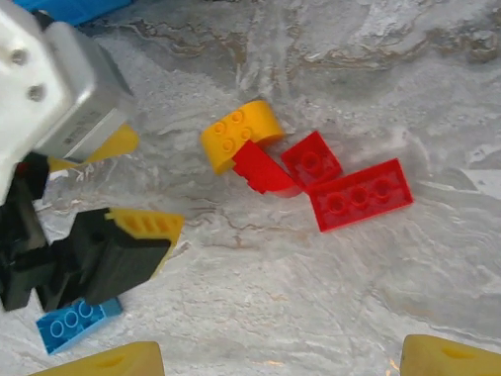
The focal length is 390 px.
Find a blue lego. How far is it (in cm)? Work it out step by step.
Location: (63, 328)
Edges: (42, 337), (121, 306)
Span in the image = √((121 - 42)² + (337 - 306)²) = 85 px
Actual span ≈ 6.9 cm
Distance from the camera = focal length · actual span / span in the image = 390 · 6.9 / 85 = 31.7 cm
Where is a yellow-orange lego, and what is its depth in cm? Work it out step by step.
Location: (252, 121)
Edges: (207, 154), (274, 115)
Span in the image = √((274 - 207)² + (154 - 115)²) = 78 px
Actual span ≈ 6.0 cm
Distance from the camera = focal length · actual span / span in the image = 390 · 6.0 / 78 = 30.0 cm
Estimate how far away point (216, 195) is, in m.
0.310
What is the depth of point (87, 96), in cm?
14.2
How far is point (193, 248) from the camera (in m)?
0.310
